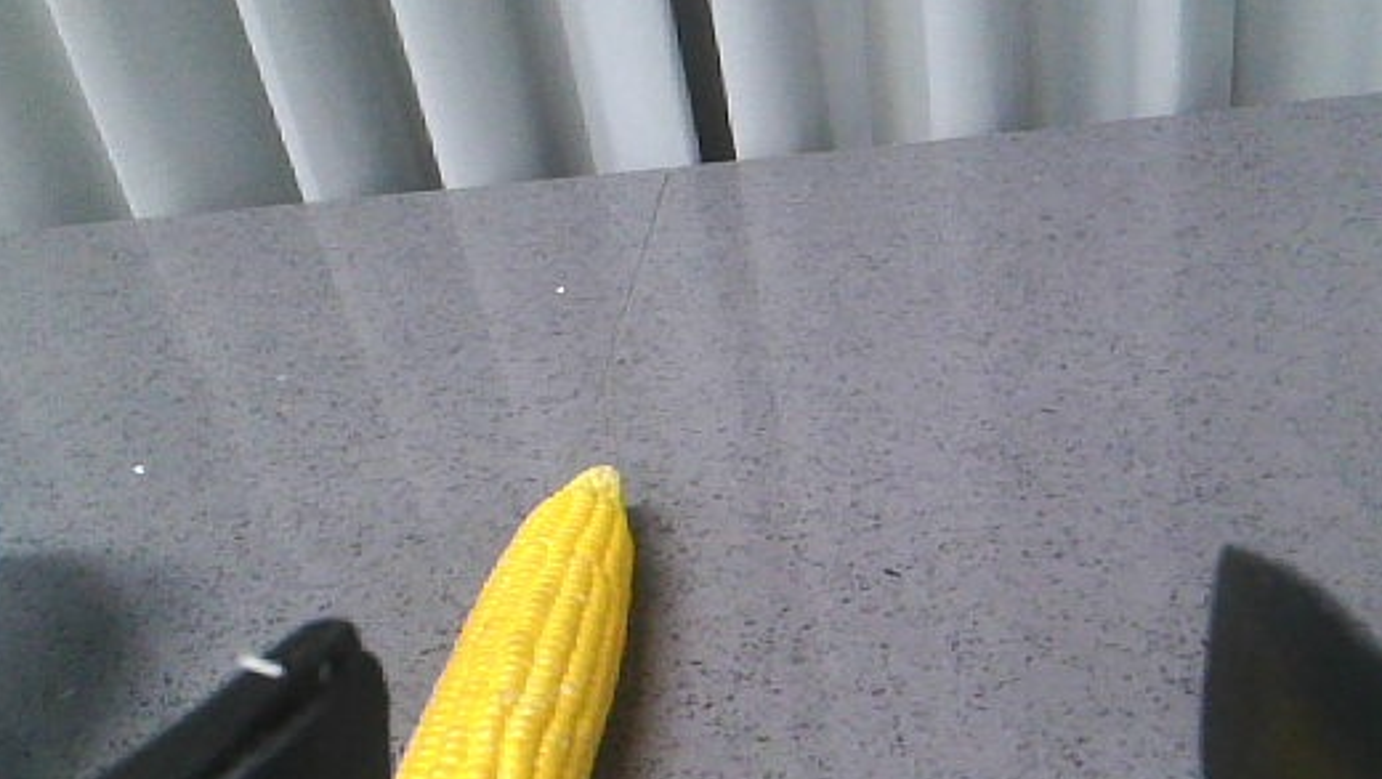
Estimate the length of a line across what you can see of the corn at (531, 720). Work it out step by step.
True size ≈ 4.4 cm
Endpoints: (434, 693), (595, 739)
Size in pixels = √((595 - 434)² + (739 - 693)²) = 167 px
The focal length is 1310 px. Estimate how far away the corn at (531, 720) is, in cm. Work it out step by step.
Depth = focal length · true size / size in pixels = 1310 · 4.4 / 167 = 34.5 cm
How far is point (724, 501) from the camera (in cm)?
48.3
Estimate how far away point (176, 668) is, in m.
0.440
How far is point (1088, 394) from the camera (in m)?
0.509
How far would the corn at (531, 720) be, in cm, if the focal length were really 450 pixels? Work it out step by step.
Depth = focal length · true size / size in pixels = 450 · 4.4 / 167 = 11.9 cm
